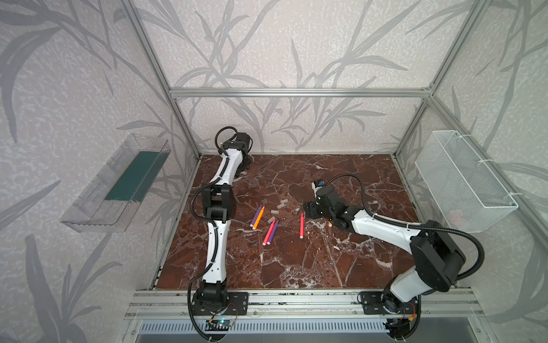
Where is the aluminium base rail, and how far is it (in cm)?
(145, 303), 76.6 cm
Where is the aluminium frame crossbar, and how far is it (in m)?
(418, 93), 0.969 m
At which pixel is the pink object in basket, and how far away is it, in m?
(456, 221), 0.738 m
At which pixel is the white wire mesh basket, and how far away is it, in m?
(473, 194), 0.625 m
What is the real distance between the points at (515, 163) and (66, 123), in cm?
126.4
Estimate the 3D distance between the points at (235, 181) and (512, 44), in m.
1.159
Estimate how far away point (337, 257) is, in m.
0.863
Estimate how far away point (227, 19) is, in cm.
76.8
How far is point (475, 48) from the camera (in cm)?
76.9
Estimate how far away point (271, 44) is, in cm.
83.7
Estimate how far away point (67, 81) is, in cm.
54.0
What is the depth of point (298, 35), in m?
0.813
